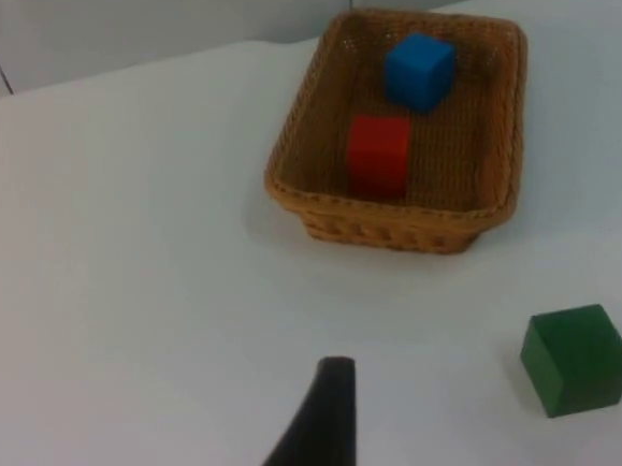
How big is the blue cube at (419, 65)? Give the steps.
Actual size ≈ 7.4 cm
Endpoints: (415, 110), (423, 34)
Size in the image = √((423 - 415)² + (110 - 34)²) = 76 px
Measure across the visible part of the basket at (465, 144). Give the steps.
Actual size ≈ 19.6 cm
Endpoints: (286, 119), (522, 140)
Size in the image = √((522 - 286)² + (140 - 119)²) = 237 px
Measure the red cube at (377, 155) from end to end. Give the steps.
Actual size ≈ 6.7 cm
Endpoints: (376, 197), (379, 117)
Size in the image = √((379 - 376)² + (197 - 117)²) = 80 px
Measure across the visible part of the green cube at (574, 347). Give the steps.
Actual size ≈ 6.5 cm
Endpoints: (567, 309), (587, 409)
Size in the image = √((587 - 567)² + (409 - 309)²) = 102 px
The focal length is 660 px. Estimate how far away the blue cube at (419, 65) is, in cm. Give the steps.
Distance = focal length · actual size / size in the image = 660 · 7.4 / 76 = 64.3 cm
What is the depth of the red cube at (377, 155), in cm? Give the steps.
Distance = focal length · actual size / size in the image = 660 · 6.7 / 80 = 55.3 cm
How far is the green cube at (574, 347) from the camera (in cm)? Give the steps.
Distance = focal length · actual size / size in the image = 660 · 6.5 / 102 = 42.1 cm
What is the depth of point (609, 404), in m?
0.436
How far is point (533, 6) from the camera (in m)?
0.798
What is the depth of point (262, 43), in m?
0.769
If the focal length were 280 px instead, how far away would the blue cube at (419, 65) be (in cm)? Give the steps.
Distance = focal length · actual size / size in the image = 280 · 7.4 / 76 = 27.3 cm
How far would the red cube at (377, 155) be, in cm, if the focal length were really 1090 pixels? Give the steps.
Distance = focal length · actual size / size in the image = 1090 · 6.7 / 80 = 91.3 cm
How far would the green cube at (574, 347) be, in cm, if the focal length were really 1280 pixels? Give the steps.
Distance = focal length · actual size / size in the image = 1280 · 6.5 / 102 = 81.6 cm
